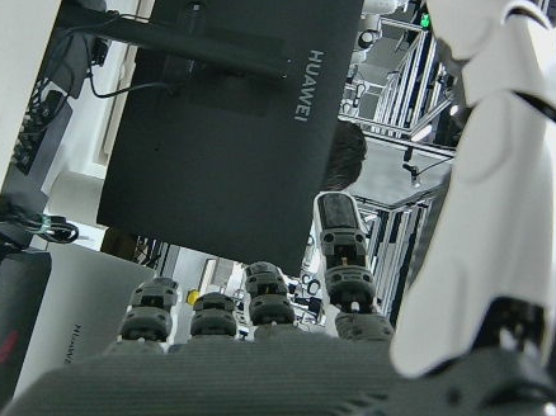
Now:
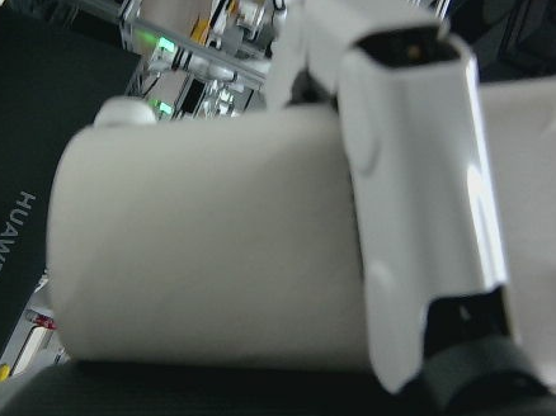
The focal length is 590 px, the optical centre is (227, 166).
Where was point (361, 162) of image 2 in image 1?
moved
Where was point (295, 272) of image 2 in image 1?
out of view
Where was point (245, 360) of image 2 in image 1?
out of view
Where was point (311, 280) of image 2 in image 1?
out of view
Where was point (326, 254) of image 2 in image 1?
out of view
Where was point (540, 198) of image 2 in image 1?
out of view
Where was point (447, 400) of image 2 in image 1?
on the gripper
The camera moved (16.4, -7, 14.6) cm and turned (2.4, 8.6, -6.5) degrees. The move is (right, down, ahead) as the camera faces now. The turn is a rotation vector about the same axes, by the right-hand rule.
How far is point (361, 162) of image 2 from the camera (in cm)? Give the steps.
Match in image 1: it moved, so can't triangulate
Depth ~ 8.9 cm
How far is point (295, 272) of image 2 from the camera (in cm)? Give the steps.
Match in image 1: out of view, so can't triangulate
Depth ~ 10.4 cm
